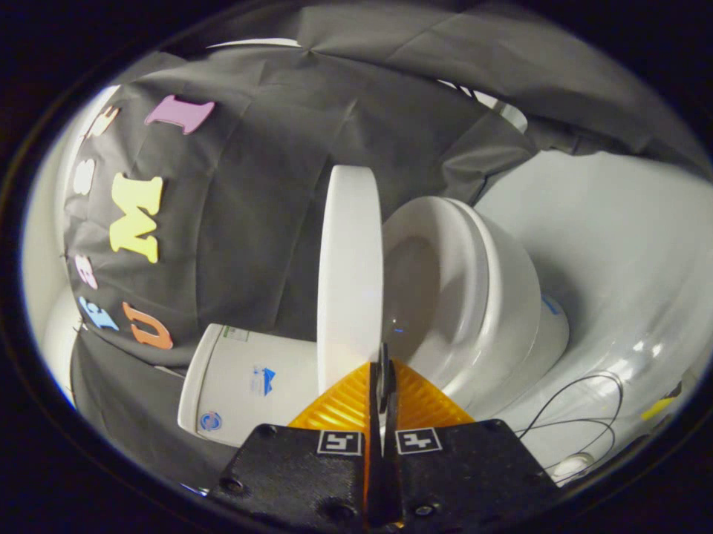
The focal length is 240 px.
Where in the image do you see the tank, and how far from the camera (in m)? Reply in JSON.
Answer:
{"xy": [243, 382], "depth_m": 0.416}

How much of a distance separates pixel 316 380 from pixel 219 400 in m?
0.23

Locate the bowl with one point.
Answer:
[529,334]

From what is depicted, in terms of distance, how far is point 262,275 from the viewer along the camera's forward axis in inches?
38.95

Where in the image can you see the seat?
(463, 282)

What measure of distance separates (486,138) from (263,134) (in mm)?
821

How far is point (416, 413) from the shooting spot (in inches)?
3.22

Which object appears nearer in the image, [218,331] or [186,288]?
[218,331]

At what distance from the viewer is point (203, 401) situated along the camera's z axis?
1.056 feet

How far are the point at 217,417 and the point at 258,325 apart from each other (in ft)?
2.76

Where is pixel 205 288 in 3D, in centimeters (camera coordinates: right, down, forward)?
(-70.8, 10.8, 94.6)

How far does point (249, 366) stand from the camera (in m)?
0.46

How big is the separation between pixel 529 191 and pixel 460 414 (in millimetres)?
826

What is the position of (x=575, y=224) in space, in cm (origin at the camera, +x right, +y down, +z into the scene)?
(54.7, -13.0, 40.2)

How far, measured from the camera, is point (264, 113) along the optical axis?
636 millimetres

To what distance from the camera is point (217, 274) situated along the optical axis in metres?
0.93

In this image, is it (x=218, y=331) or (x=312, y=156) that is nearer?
(x=218, y=331)

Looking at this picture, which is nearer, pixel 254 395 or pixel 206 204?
pixel 254 395

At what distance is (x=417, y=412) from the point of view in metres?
0.08

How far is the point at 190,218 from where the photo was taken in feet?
2.54

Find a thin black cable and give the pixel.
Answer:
(620, 394)
